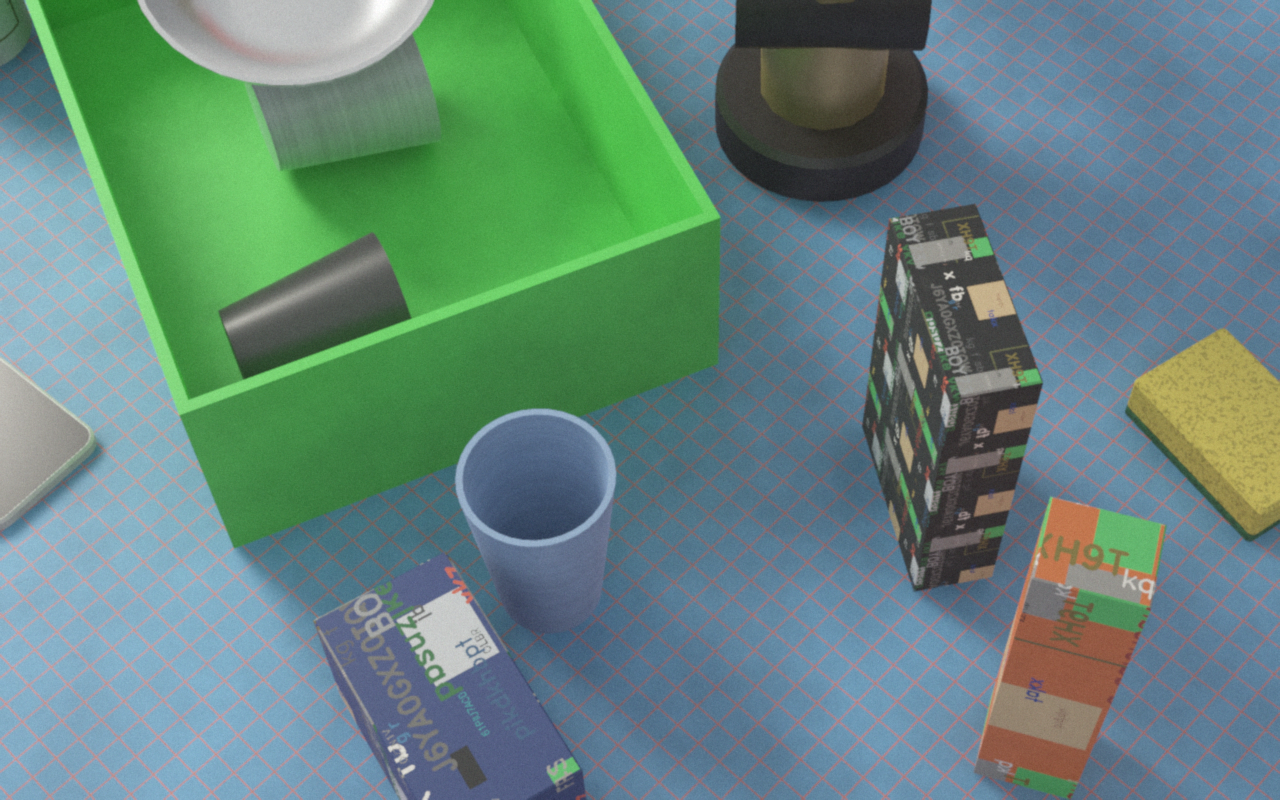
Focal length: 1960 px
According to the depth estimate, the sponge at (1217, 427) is 37.1 inches from the camera.
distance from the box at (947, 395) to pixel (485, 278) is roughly 12.7 inches
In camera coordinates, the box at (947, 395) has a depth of 31.3 inches.
